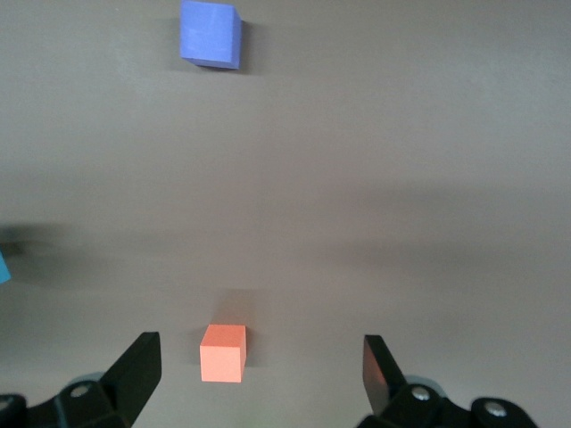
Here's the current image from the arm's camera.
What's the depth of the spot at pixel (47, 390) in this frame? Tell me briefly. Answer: The spot at pixel (47, 390) sits about 60.4 cm away.
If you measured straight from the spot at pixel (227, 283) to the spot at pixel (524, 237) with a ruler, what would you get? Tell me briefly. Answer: About 46.0 cm apart.
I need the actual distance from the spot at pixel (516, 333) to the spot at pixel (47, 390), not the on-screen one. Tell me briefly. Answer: About 80.9 cm.
